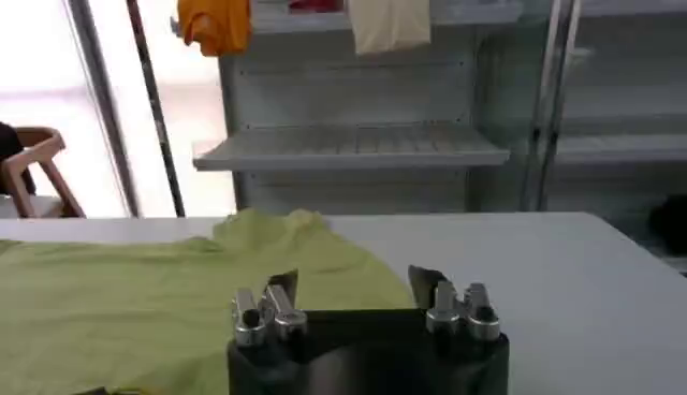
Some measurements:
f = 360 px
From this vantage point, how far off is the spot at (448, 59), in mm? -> I'd estimate 1234 mm.
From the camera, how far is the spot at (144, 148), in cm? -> Approximately 169.2 cm.
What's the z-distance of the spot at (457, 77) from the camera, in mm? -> The depth is 1254 mm.
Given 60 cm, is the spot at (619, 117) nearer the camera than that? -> No.
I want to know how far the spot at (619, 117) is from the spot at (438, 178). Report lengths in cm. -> It's about 68.1 cm.
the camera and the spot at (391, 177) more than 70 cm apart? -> Yes.
